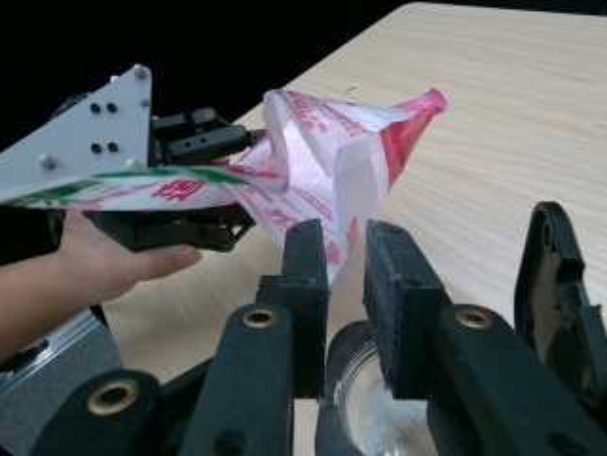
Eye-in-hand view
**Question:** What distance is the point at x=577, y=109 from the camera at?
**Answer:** Depth: 14.2 inches.

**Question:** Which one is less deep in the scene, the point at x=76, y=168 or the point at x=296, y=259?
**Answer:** The point at x=296, y=259.

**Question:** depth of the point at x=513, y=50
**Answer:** 17.9 inches or so.

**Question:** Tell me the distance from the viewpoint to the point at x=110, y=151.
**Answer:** Looks like 7.2 inches.

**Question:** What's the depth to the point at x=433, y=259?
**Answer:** The camera is 12.2 inches from the point at x=433, y=259.

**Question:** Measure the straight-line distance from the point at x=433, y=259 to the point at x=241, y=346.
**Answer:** Roughly 10.6 inches in a straight line.

